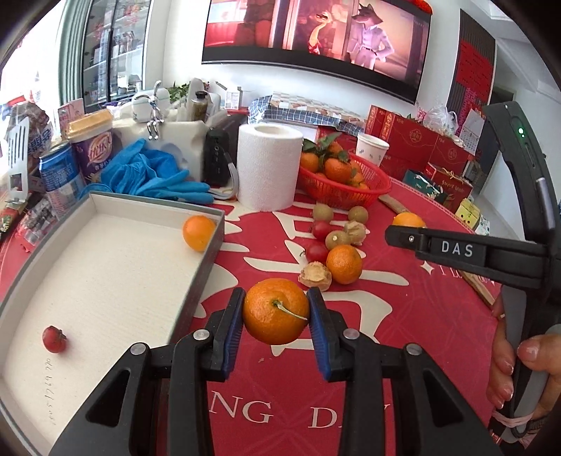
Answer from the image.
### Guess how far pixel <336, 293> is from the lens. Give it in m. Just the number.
0.193

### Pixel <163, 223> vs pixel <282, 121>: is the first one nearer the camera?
Yep

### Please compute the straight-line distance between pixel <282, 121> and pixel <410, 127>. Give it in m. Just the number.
0.899

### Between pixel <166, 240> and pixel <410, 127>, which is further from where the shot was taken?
pixel <410, 127>

